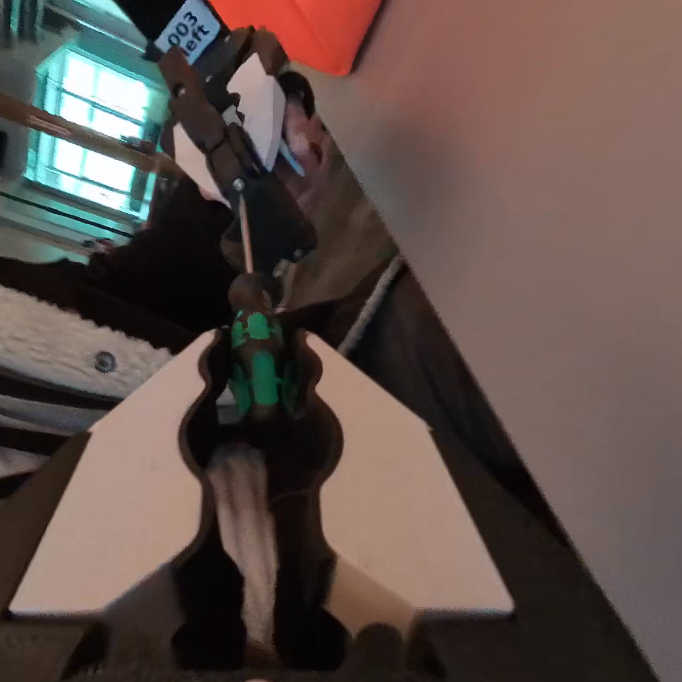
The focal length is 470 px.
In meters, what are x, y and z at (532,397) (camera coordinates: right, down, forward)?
(0.087, 0.029, 0.239)

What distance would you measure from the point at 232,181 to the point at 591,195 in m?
0.168

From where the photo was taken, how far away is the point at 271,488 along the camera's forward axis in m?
0.368

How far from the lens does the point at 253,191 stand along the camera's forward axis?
22.9cm

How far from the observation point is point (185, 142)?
284 millimetres

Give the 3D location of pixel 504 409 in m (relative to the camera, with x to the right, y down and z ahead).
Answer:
(0.078, 0.036, 0.250)

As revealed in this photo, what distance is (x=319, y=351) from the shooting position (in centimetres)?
12.6

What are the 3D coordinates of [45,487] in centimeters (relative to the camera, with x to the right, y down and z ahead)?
(-5.2, 2.5, 7.2)

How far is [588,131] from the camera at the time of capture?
0.263 metres

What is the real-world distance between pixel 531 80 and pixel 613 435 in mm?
216

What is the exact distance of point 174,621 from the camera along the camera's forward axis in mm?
65

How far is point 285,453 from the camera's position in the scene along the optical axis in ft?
1.278

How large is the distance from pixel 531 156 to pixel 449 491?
0.257 metres

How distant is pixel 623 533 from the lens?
7.36 inches

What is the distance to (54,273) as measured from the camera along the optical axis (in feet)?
1.138
